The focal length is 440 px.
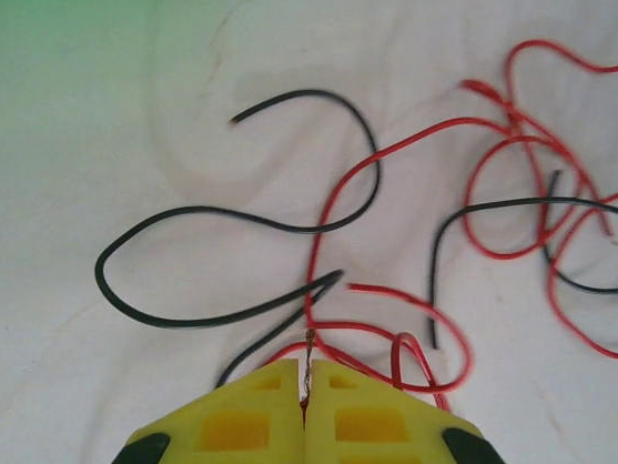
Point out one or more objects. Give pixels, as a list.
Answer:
- red wire (328, 205)

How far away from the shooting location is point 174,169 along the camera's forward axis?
19.9cm

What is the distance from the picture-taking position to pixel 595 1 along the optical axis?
26.5 centimetres

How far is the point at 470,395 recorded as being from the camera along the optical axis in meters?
0.23

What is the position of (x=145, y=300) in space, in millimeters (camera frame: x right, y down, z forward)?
(-72, 30, 192)

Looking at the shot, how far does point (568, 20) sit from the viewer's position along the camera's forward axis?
25.9 centimetres

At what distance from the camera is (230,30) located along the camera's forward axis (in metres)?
0.21

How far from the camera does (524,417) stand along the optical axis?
23.3cm

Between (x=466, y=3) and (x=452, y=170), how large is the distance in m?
0.10

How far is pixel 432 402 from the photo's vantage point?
0.22 meters

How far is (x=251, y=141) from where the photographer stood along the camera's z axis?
8.19 inches

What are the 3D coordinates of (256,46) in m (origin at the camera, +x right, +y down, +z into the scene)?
(-0.026, -0.091, 0.212)

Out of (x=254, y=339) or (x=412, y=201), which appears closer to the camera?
(x=254, y=339)

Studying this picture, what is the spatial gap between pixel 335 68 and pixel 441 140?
2.66 inches

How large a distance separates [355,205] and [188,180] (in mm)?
82

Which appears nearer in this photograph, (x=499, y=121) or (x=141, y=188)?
(x=141, y=188)

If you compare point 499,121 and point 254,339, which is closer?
point 254,339

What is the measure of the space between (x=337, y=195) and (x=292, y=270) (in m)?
0.04
